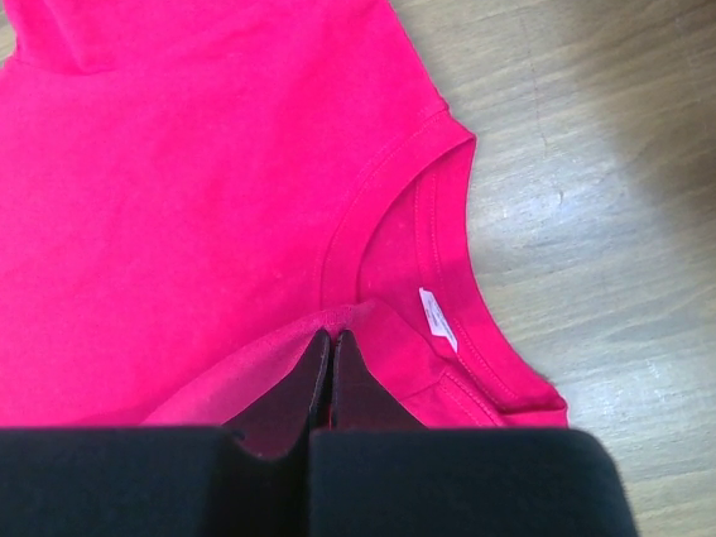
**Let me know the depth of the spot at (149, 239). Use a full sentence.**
The spot at (149, 239) sits 29.4 cm from the camera.

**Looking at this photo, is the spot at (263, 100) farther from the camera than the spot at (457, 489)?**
Yes

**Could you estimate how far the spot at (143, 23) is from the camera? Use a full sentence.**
The depth of the spot at (143, 23) is 28.5 cm.

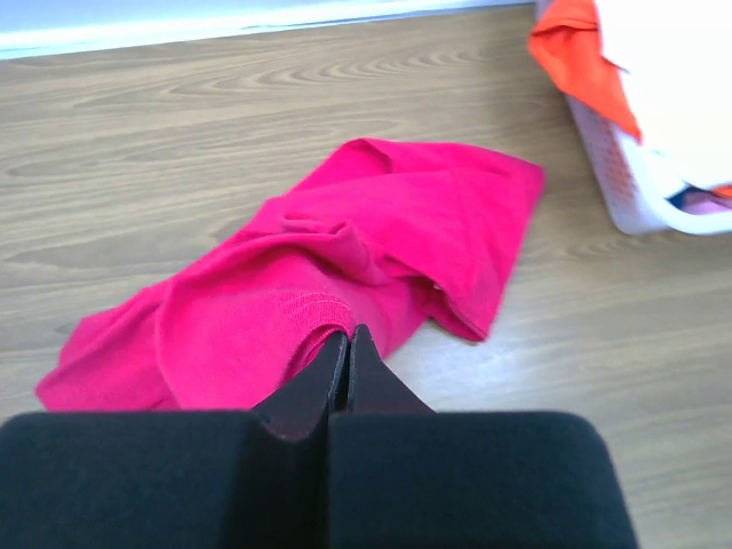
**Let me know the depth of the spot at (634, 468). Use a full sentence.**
The spot at (634, 468) sits 36.3 cm from the camera.

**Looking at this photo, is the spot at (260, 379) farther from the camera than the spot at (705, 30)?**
No

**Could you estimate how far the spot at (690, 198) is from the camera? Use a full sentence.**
The depth of the spot at (690, 198) is 40.3 cm.

